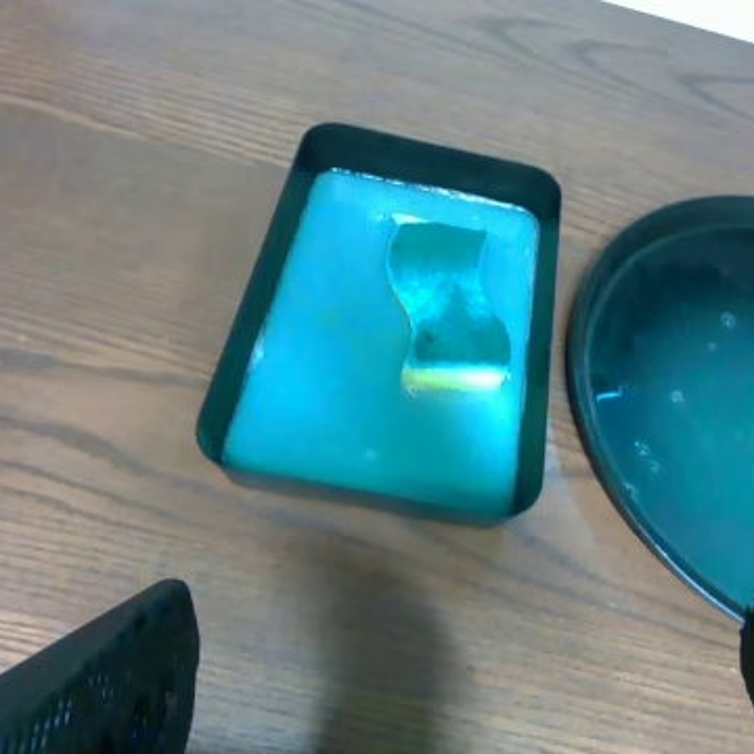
1. Identify whether the tray @ x=589, y=315 is left or right of the gripper in the image.
Right.
2. I need the approach-axis distance from the fingertips to the tray @ x=589, y=315. Report lengths in cm.
Approx. 38.1cm.
